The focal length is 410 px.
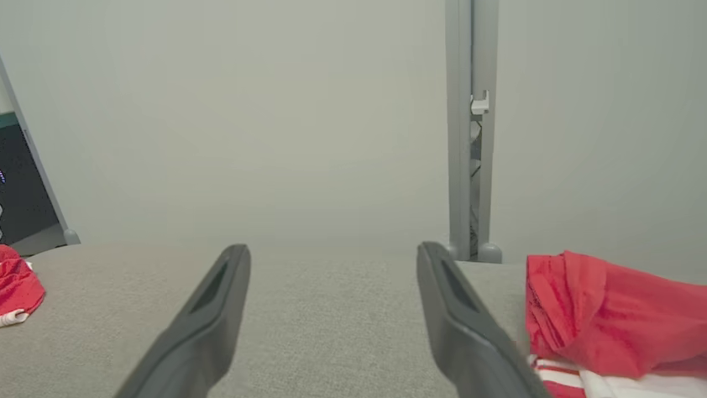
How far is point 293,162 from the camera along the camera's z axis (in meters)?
0.785

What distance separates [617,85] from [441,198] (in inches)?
11.89

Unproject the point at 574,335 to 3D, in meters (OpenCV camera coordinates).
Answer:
(0.138, 0.085, 0.270)

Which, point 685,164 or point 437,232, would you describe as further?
point 437,232

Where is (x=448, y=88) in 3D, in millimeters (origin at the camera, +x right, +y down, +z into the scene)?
(150, -174, 661)

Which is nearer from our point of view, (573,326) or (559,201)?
(573,326)

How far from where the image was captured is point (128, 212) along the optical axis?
3.163 ft

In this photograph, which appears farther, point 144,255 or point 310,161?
point 310,161

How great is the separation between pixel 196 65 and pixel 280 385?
0.654 meters

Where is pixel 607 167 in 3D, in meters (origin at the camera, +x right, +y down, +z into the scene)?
(0.378, -0.047, 0.640)

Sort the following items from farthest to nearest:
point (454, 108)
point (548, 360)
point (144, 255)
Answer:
point (454, 108) → point (144, 255) → point (548, 360)

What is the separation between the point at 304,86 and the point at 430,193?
0.942 feet

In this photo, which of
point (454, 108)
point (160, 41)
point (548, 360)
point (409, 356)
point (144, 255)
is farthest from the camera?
point (160, 41)

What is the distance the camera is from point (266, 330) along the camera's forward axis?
14.00 inches

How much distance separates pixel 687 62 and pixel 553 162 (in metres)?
0.207

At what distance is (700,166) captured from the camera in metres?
0.599

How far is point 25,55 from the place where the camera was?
0.871m

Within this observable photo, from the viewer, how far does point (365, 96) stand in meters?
0.699

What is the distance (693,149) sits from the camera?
594 mm

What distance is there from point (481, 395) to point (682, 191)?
2.333ft

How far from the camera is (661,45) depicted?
559 mm

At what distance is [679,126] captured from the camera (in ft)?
1.931

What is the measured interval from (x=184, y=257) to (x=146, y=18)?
504mm
